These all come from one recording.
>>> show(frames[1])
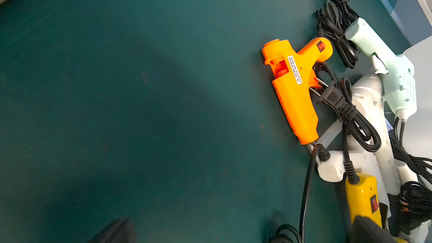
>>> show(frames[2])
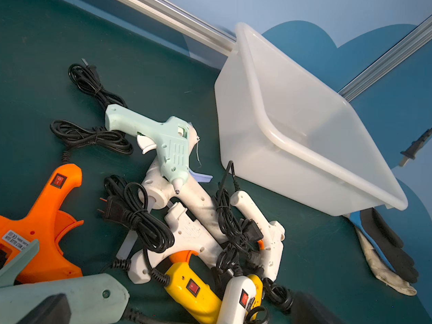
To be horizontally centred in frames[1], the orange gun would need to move left.
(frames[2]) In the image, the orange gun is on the left.
